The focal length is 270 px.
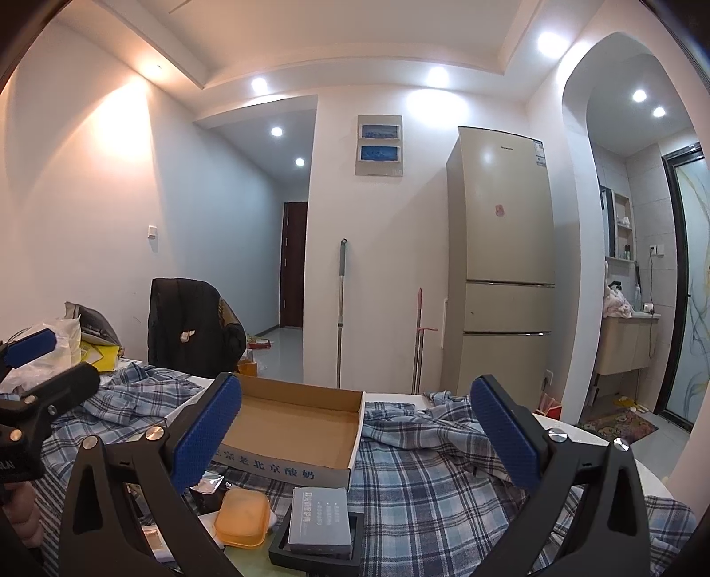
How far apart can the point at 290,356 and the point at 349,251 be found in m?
1.75

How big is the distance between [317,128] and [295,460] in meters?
2.05

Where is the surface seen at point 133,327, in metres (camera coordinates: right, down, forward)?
(-1.651, 0.232, 1.545)

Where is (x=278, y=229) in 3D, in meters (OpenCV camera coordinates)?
(-1.261, -1.118, 4.374)

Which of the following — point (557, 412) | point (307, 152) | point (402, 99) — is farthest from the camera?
point (307, 152)

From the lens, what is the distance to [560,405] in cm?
121.6

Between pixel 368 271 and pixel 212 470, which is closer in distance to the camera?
pixel 212 470

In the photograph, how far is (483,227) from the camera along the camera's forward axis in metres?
1.18

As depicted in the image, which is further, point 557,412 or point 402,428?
point 557,412

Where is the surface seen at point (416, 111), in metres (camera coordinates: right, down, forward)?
(0.458, -1.360, 1.635)

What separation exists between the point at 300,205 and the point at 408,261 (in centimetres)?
329.2

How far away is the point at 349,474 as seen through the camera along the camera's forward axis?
0.756 feet

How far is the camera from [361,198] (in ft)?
5.67

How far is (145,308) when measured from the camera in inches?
66.12

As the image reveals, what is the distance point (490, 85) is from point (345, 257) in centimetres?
177.0

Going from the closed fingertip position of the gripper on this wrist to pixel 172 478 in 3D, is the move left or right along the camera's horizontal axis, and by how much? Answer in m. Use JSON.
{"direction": "left", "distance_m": 0.052}

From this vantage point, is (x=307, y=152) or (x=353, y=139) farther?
(x=307, y=152)

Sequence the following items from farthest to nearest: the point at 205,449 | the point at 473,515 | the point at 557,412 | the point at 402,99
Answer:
the point at 402,99 > the point at 557,412 > the point at 473,515 > the point at 205,449

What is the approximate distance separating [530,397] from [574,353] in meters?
0.40

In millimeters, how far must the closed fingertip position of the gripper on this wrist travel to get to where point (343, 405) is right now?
315

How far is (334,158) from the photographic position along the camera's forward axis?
1736 millimetres

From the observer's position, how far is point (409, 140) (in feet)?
5.44

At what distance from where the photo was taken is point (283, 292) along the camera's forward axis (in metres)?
4.56

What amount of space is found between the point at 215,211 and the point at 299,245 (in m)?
1.99

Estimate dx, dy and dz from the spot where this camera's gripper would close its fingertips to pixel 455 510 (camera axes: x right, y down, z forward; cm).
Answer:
(10.2, 17.9, 6.9)

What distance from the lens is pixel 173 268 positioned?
2.00 m

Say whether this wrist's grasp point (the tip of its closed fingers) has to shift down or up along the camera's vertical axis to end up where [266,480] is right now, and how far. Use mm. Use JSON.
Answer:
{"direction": "down", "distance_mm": 168}
